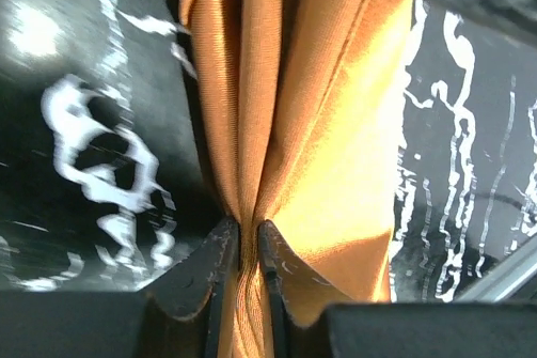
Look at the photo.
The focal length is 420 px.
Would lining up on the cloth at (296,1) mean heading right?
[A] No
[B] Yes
[B]
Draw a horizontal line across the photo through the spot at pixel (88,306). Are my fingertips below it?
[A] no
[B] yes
[A]
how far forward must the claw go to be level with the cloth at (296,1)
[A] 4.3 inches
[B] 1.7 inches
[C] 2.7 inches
[B]
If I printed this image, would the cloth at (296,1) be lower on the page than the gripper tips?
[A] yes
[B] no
[B]
